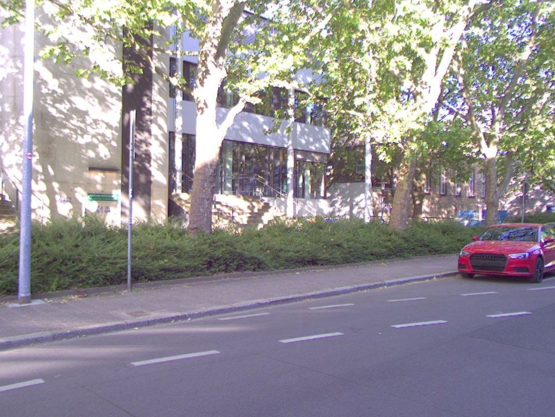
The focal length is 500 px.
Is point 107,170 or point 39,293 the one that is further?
point 107,170

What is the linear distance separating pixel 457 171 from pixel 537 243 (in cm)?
4600

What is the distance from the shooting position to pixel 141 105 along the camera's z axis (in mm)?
18540

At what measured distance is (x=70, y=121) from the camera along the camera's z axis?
1636 cm

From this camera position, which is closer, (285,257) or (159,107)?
(285,257)

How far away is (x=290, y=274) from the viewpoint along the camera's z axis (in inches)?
471

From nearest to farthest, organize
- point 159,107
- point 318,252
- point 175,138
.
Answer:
point 318,252 → point 159,107 → point 175,138

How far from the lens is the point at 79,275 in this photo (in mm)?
8564

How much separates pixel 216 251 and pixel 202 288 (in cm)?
143

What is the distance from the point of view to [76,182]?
16.5 m

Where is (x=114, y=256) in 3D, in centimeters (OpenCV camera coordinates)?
(-312, 89, 927)

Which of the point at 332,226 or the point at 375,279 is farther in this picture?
the point at 332,226

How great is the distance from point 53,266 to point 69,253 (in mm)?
368

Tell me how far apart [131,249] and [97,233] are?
3.51 feet

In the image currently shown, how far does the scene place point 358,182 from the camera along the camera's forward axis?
147ft

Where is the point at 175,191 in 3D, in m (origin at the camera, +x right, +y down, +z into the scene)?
(-4.31, -0.68, 20.72)

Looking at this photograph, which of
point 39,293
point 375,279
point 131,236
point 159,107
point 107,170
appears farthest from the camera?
point 159,107

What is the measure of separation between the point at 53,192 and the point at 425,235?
12.7m

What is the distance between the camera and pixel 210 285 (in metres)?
9.79

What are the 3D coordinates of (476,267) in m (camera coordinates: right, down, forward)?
(4.89, 1.41, 13.49)

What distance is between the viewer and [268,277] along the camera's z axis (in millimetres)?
11267

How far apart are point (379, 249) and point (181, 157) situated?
9.53 metres

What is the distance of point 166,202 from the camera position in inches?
780
